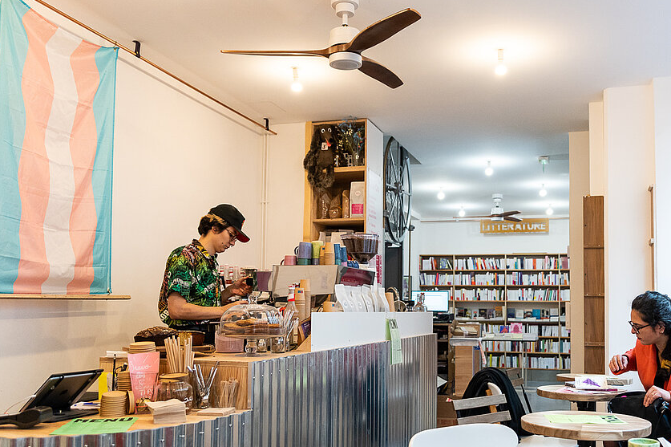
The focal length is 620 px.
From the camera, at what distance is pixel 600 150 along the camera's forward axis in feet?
19.6

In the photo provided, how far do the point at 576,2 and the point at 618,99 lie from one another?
186 centimetres

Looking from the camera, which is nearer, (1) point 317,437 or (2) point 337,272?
(1) point 317,437

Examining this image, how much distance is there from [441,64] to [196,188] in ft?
8.07

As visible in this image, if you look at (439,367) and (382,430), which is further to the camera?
(439,367)

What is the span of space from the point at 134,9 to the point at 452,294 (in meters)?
9.83

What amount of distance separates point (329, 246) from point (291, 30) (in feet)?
5.37

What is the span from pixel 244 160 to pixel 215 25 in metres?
2.17

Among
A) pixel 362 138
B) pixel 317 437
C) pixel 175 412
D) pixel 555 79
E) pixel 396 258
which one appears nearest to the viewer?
pixel 175 412

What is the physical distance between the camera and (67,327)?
438 centimetres

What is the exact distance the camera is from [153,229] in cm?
528

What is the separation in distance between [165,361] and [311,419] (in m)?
0.90

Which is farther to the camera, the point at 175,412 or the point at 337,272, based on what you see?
the point at 337,272

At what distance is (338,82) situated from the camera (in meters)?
5.73

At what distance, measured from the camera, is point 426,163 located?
8.91 metres

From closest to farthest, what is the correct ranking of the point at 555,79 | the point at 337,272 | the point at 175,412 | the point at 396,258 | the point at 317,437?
1. the point at 175,412
2. the point at 317,437
3. the point at 337,272
4. the point at 555,79
5. the point at 396,258

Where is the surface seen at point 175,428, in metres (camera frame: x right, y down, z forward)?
(-0.59, 0.77, 2.35)

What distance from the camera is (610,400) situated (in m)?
3.71

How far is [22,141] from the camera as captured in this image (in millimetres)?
3749

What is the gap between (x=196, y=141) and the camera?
592cm

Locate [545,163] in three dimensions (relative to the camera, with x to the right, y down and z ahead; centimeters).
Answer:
(296, -85, 859)

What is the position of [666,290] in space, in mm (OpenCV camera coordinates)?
(2838, 564, 5049)

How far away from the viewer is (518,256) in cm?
1291
